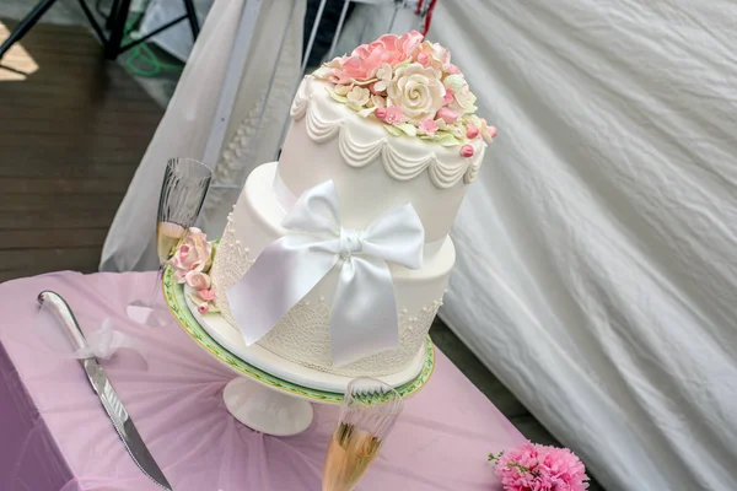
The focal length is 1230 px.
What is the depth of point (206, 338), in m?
1.319
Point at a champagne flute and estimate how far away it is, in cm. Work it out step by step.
Location: (172, 226)
Edges: (144, 323), (193, 158)
Size in the image = √((193 - 144)² + (323 - 158)²) = 172 px
Actual size ≈ 19.5 cm
Depth = focal length · actual size / size in the image = 1230 · 19.5 / 172 = 139.4 cm
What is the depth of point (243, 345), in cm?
131.1
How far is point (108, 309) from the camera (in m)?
1.497
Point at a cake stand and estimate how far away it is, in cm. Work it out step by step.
Location: (275, 376)
Edges: (175, 317), (413, 393)
Size in the image = √((413 - 175)² + (393 - 317)²) = 250 px
Actual size ≈ 27.1 cm
Depth = focal length · actual size / size in the image = 1230 · 27.1 / 250 = 133.3 cm
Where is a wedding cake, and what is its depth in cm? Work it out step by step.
Location: (371, 174)
Edges: (288, 359), (428, 42)
Size in the image = √((428 - 288)² + (359 - 42)²) = 347 px
Actual size ≈ 36.8 cm
Depth = focal length · actual size / size in the image = 1230 · 36.8 / 347 = 130.4 cm
